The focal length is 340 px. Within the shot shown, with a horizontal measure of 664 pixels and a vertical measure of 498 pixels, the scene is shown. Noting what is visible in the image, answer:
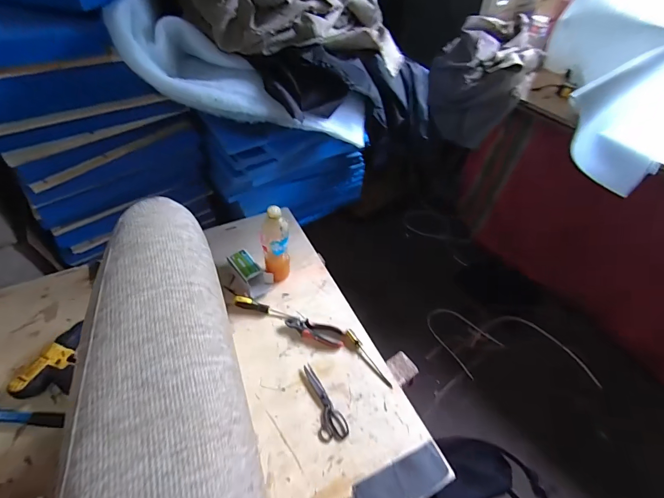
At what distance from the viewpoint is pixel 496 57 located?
140.1 cm

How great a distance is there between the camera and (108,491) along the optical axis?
1.110ft

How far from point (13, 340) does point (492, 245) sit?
177.2 cm

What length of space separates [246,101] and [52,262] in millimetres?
776

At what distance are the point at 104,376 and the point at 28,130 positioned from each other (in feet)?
2.615

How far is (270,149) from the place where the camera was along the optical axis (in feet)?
3.357

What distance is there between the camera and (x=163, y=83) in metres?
0.805

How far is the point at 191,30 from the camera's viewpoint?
2.790ft

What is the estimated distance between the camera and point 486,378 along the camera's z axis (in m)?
1.429

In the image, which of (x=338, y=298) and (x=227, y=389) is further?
(x=338, y=298)

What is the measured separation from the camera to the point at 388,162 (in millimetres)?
1923

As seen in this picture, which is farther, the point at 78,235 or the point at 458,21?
the point at 458,21

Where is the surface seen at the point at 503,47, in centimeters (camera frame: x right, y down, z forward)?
(71.6, -84.2, 141.8)

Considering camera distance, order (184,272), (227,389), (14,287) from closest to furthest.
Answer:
(227,389), (184,272), (14,287)

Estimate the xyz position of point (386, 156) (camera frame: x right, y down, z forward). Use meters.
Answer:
(0.307, -0.518, 1.917)

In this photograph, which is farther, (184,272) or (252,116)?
(252,116)

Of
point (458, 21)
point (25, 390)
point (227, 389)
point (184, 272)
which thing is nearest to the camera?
point (227, 389)

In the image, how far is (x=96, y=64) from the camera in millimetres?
842

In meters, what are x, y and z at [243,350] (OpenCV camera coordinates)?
(-0.234, 0.268, 0.919)

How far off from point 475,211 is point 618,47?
0.780 metres

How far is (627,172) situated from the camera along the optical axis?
1.122 meters

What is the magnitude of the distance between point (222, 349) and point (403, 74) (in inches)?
38.94

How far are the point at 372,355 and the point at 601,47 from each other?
4.580 ft
